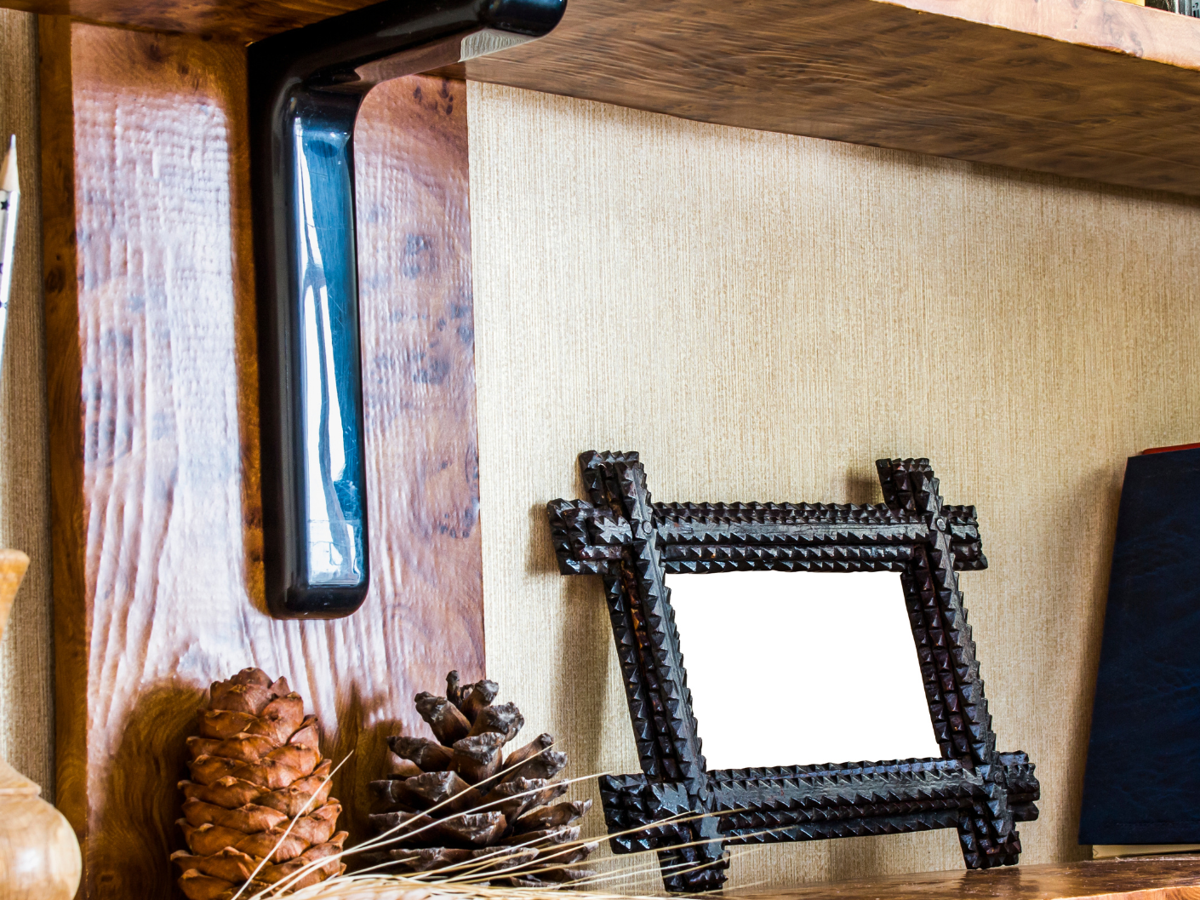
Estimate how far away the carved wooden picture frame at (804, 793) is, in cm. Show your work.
Edges: (599, 781), (1039, 784)
True size ≈ 25.5 cm
Apparent size = √((1039 − 599)² + (784 − 781)²) = 440 px
Focal length ≈ 1720 px
Depth = focal length × true size / apparent size = 1720 × 25.5 / 440 = 99.7 cm
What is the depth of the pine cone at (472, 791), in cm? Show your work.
Edges: (350, 857), (587, 857)
True size ≈ 11.3 cm
Apparent size = 587 − 350 = 237 px
Depth = focal length × true size / apparent size = 1720 × 11.3 / 237 = 82.0 cm
